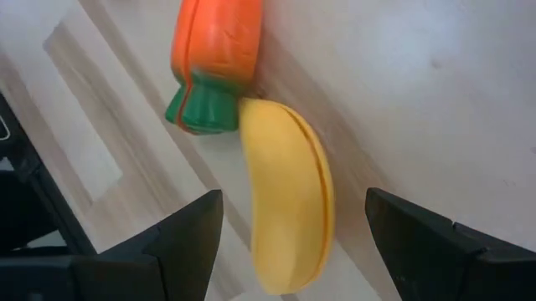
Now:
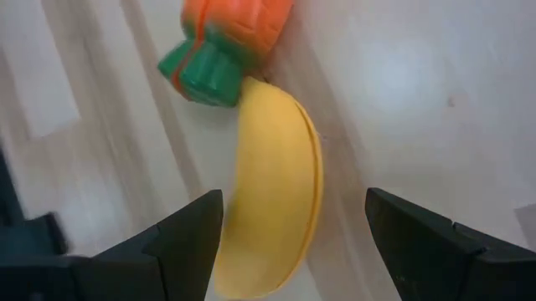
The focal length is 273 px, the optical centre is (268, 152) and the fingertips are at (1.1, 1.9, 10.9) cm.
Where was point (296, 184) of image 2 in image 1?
[305, 184]
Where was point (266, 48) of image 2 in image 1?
[248, 72]
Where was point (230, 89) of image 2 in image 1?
[227, 117]
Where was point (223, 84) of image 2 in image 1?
[219, 114]
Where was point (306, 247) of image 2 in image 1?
[328, 240]
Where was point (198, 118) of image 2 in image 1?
[213, 146]
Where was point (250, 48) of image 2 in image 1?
[233, 77]
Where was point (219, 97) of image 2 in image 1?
[220, 126]
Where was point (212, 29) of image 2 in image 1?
[197, 73]
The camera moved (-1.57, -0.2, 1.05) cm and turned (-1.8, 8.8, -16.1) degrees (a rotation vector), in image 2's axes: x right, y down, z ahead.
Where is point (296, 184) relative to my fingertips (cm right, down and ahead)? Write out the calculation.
Same point in image 1: (305, 184)
Lens distortion: small
Corrected for the turn = (305, 184) rotated by (1.8, -8.8, 16.1) degrees = (254, 178)
Shift in x = 254 - 296 = -42 px
Pixels from centre = 254 - 268 = -14 px
Depth = (focal length * move right - pixels from centre * move ahead) / shift = (273 * (-1.57) - (-14) * 1.05) / (-42) = (-428.61 - (-14.7)) / (-42) = -413.91 / (-42) = 9.9 cm
Right of the camera = (x - centre x) * depth / focal length = (296 - 268) * 9.9 / 273 = 1.0 cm
Down from the camera = (y - centre y) * depth / focal length = (184 - 152) * 9.9 / 273 = 1.2 cm
Offset = (right, down, depth) - fingertips = (1.0, 1.2, 9.9) - (1.1, 1.9, 10.9) = (-0.1, -0.7, -1.0) cm
Between the fingers? maybe
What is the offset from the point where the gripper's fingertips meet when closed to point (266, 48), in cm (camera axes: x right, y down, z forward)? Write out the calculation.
Same point in image 1: (248, 72)
Lens distortion: small
Corrected for the turn = (248, 72) rotated by (1.8, -8.8, 16.1) degrees = (230, 53)
Shift in x = 230 - 266 = -36 px
Pixels from centre = 230 - 268 = -38 px
Depth = (focal length * move right - pixels from centre * move ahead) / shift = (273 * (-1.57) - (-38) * 1.05) / (-36) = (-428.61 - (-39.9)) / (-36) = -388.71 / (-36) = 10.8 cm
Right of the camera = (x - centre x) * depth / focal length = (266 - 268) * 10.8 / 273 = -0.1 cm
Down from the camera = (y - centre y) * depth / focal length = (48 - 152) * 10.8 / 273 = -4.1 cm
Offset = (right, down, depth) - fingertips = (-0.1, -4.1, 10.8) - (1.1, 1.9, 10.9) = (-1.2, -6.0, -0.1) cm
Between the fingers? no
